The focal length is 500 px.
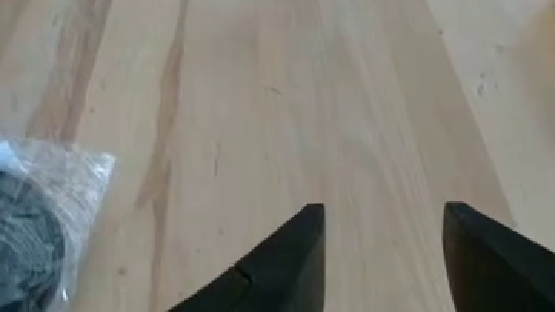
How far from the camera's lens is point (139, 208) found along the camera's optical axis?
0.789ft

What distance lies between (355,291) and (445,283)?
0.046 metres

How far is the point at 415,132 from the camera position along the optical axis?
298 millimetres

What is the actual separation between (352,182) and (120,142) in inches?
4.80

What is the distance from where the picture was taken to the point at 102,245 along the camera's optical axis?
0.744 feet

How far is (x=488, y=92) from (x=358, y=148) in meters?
0.120

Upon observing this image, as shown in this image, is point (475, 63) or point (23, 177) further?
point (475, 63)

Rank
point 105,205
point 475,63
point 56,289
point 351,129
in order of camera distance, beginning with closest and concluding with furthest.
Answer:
point 56,289 < point 105,205 < point 351,129 < point 475,63

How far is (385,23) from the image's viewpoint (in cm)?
36.5

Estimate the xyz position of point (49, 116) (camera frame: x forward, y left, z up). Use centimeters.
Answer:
(26.5, 11.4, 2.1)

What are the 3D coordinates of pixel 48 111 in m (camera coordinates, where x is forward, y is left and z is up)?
(0.267, 0.116, 0.023)

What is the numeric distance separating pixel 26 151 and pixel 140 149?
51 millimetres

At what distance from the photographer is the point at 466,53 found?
36.0cm

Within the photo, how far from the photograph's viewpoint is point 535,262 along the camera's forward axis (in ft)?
0.234

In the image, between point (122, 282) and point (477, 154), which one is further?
point (477, 154)

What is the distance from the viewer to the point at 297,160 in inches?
10.70

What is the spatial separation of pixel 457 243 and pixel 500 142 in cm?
24.2

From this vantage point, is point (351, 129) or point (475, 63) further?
point (475, 63)

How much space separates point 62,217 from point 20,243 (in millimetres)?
18

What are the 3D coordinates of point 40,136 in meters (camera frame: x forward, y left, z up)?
(0.257, 0.115, 0.010)

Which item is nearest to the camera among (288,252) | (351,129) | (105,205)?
(288,252)

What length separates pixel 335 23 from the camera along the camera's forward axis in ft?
1.163

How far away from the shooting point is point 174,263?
0.226m
